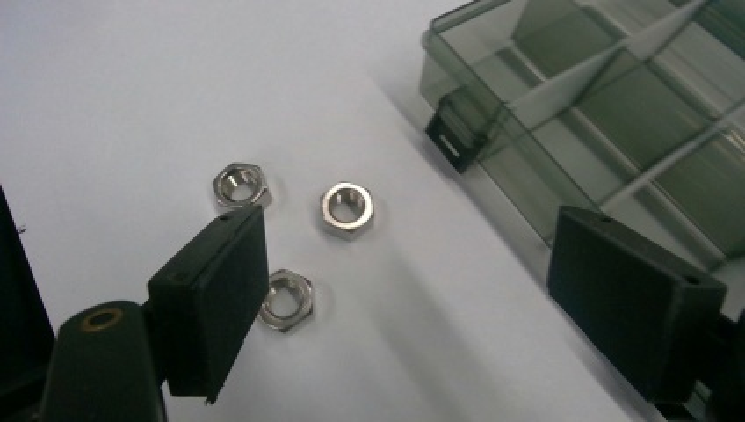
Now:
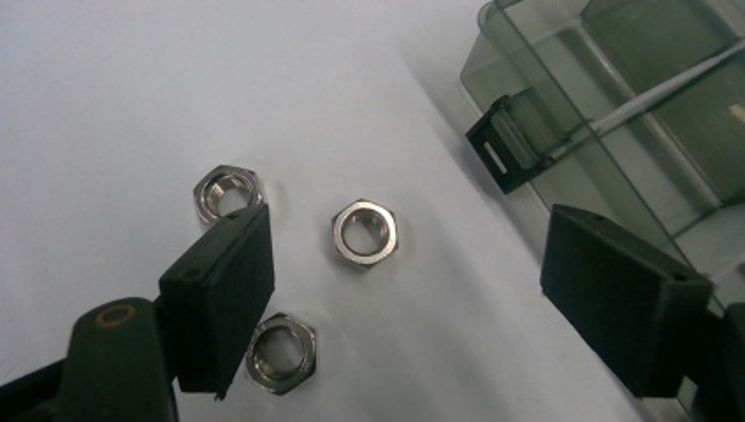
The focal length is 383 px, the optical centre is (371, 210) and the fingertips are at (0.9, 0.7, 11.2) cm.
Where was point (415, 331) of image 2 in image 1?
[393, 282]
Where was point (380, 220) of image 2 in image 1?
[358, 195]
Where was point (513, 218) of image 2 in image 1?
[470, 194]
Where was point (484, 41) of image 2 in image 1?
[428, 58]
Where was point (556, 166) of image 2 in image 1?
[492, 144]
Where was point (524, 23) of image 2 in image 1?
[465, 46]
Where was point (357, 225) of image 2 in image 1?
[340, 200]
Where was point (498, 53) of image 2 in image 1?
[439, 66]
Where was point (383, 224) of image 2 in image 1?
[361, 198]
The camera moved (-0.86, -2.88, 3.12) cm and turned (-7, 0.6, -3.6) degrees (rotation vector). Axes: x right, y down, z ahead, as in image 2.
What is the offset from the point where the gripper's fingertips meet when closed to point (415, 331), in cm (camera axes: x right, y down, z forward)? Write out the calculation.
Same point in image 1: (393, 282)
Lens distortion: small
With the camera's turn undone = (393, 282) rotated by (7, -0.6, 3.6) degrees = (386, 236)
Parallax in y = 236 - 331 = -95 px
Pixels from centre = 236 - 210 = 26 px
Depth = (focal length * move down - pixels from centre * move ahead) / parallax = (383 * (-2.88) - 26 * 3.12) / (-95) = (-1103.04 - 81.12) / (-95) = -1184.16 / (-95) = 12.5 cm
Right of the camera = (x - centre x) * depth / focal length = (415 - 371) * 12.5 / 383 = 1.4 cm
Down from the camera = (y - centre y) * depth / focal length = (331 - 210) * 12.5 / 383 = 3.9 cm
From the fingertips = (right, down, depth) - fingertips = (1.4, 3.9, 12.5) - (0.9, 0.7, 11.2) = (0.5, 3.2, 1.3) cm
Would closing now pinch that exact spot? no
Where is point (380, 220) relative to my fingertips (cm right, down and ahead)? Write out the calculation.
Same point in image 1: (358, 195)
Lens distortion: small
With the camera's turn undone = (358, 195) rotated by (7, -0.6, 3.6) degrees = (356, 147)
Parallax in y = 147 - 220 = -73 px
Pixels from centre = 147 - 210 = -63 px
Depth = (focal length * move down - pixels from centre * move ahead) / parallax = (383 * (-2.88) - (-63) * 3.12) / (-73) = (-1103.04 - (-196.56)) / (-73) = -906.48 / (-73) = 12.4 cm
Right of the camera = (x - centre x) * depth / focal length = (380 - 371) * 12.4 / 383 = 0.3 cm
Down from the camera = (y - centre y) * depth / focal length = (220 - 210) * 12.4 / 383 = 0.3 cm
From the fingertips = (right, down, depth) - fingertips = (0.3, 0.3, 12.4) - (0.9, 0.7, 11.2) = (-0.6, -0.4, 1.2) cm
Would closing now pinch that exact spot? maybe
